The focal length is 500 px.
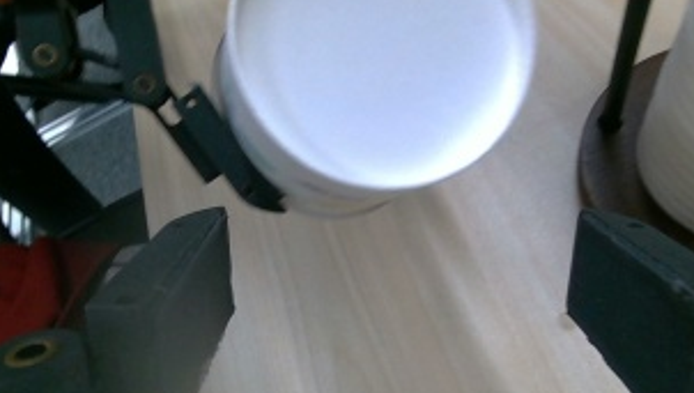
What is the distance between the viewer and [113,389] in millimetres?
63

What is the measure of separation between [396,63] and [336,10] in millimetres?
14

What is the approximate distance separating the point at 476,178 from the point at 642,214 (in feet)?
0.201

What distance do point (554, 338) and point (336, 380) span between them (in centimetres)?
7.8

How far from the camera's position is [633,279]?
7.7 centimetres

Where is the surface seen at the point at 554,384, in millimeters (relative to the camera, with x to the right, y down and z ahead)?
(68, 62, 161)

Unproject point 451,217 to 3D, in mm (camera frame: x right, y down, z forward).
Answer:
(42, 8, 198)

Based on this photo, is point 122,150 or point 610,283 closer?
point 610,283

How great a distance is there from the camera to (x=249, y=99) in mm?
88

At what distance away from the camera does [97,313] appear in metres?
0.063

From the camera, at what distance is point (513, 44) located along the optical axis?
0.094m

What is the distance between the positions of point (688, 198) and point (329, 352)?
0.130 m

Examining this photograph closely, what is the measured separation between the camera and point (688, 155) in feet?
0.456

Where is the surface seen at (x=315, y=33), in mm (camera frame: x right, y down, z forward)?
(-5, -29, 89)

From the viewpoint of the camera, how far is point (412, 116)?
9.3 cm

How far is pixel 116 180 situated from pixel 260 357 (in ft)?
3.672

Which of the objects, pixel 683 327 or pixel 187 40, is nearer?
pixel 683 327

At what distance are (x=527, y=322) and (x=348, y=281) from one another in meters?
0.069

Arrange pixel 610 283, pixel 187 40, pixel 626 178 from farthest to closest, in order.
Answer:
pixel 187 40 → pixel 626 178 → pixel 610 283

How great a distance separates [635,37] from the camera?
0.478ft

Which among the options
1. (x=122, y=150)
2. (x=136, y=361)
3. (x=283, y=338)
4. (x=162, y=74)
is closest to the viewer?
(x=136, y=361)

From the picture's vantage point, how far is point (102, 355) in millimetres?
63

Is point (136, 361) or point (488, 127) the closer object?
point (136, 361)
